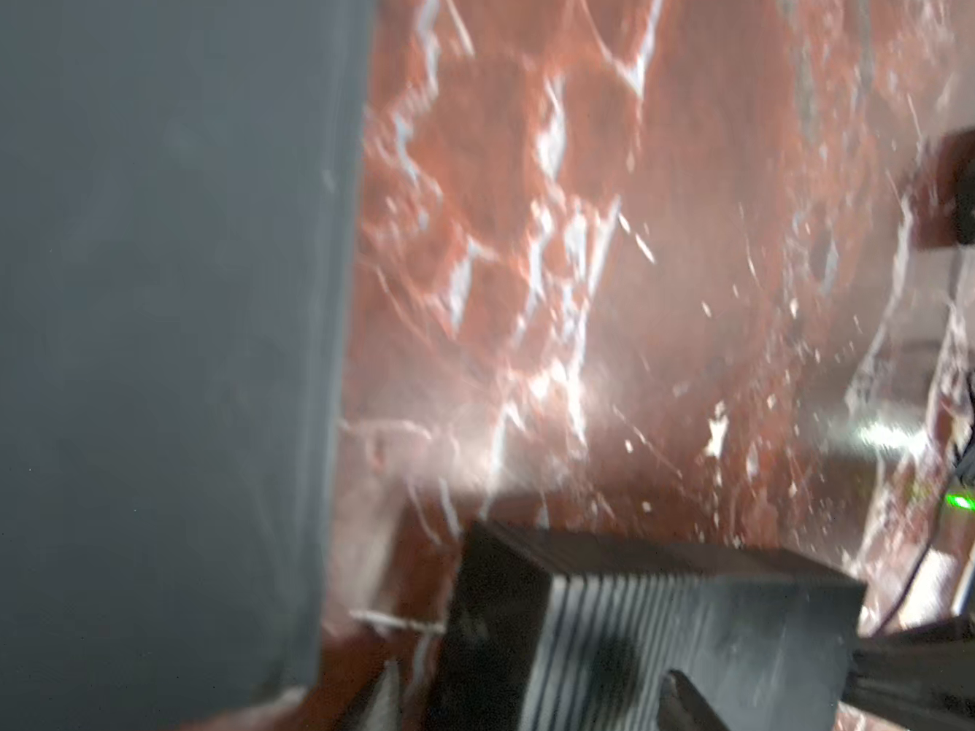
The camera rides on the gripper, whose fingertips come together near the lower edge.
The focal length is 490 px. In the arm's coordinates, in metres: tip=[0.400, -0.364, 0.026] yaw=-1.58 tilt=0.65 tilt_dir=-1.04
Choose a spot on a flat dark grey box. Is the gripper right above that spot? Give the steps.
Flat dark grey box: pixel (57, 363)
Spot straight below the gripper: (523, 704)
Gap right in the picture ~ -0.058 m
Gap up in the picture ~ 0.062 m
Picture right, in the arm's axes = (cos(yaw), sin(yaw)) = (cos(-1.58), sin(-1.58)) = (-0.009, -1.000)
Picture up, in the arm's axes = (-sin(yaw), cos(yaw)) = (1.000, -0.009)
Move = gap right * picture right + gap up * picture up = -0.058 * (-0.009, -1.000) + 0.062 * (1.000, -0.009) = (0.063, 0.057) m
New position = tip + move = (0.400, -0.364) + (0.063, 0.057) = (0.463, -0.307) m
Length of the move = sqrt(0.063**2 + 0.057**2) = 0.085 m
Lined up (within 0.02 m)? 0.085 >= 0.02, so no
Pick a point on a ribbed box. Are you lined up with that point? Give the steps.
Ribbed box: pixel (703, 613)
Spot straight below the gripper: (523, 704)
Gap right in the picture ~ 0.042 m
Gap up in the picture ~ 0.008 m
Picture right, in the arm's axes = (cos(yaw), sin(yaw)) = (cos(-1.58), sin(-1.58)) = (-0.009, -1.000)
Picture up, in the arm's axes = (-sin(yaw), cos(yaw)) = (1.000, -0.009)
Move = gap right * picture right + gap up * picture up = 0.042 * (-0.009, -1.000) + 0.008 * (1.000, -0.009) = (0.008, -0.042) m
New position = tip + move = (0.400, -0.364) + (0.008, -0.042) = (0.408, -0.406) m
Length of the move = sqrt(0.008**2 + (-0.042)**2) = 0.043 m
Lined up (within 0.02 m)? 0.043 >= 0.02, so no
